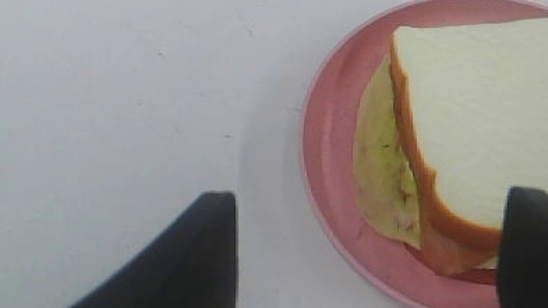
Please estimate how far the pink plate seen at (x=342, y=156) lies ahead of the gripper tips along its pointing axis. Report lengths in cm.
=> 24.9
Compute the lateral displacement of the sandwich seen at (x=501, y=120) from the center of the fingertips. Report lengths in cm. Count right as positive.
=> 7.3
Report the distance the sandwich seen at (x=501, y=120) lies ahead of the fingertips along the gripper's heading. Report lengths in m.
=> 0.222
